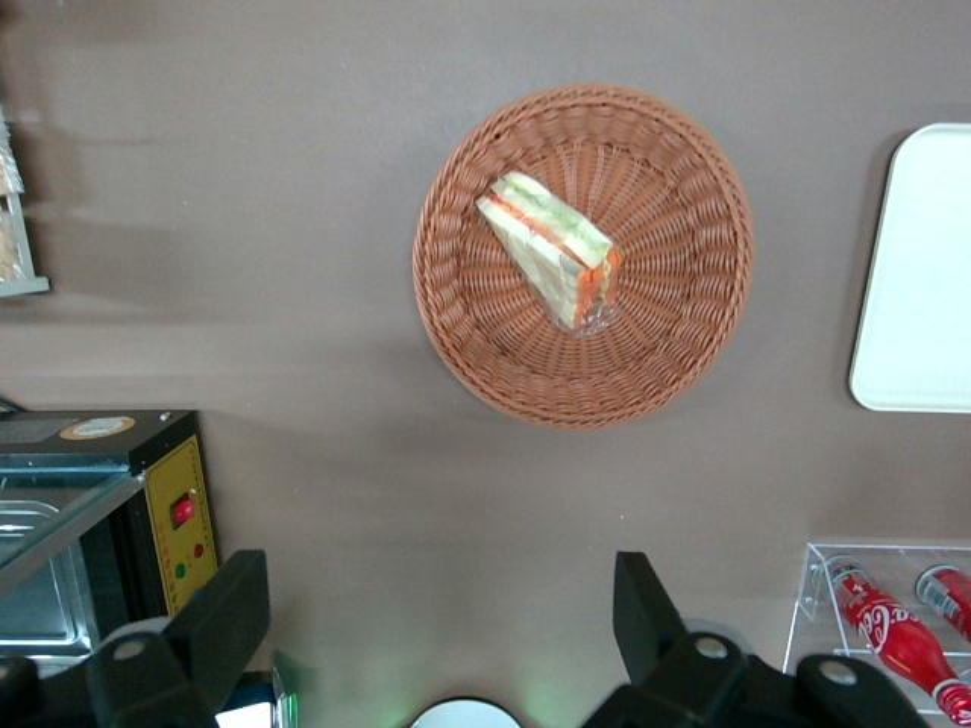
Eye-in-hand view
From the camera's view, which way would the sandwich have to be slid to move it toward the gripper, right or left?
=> Left
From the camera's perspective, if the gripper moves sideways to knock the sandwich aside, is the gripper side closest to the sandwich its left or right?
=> Right
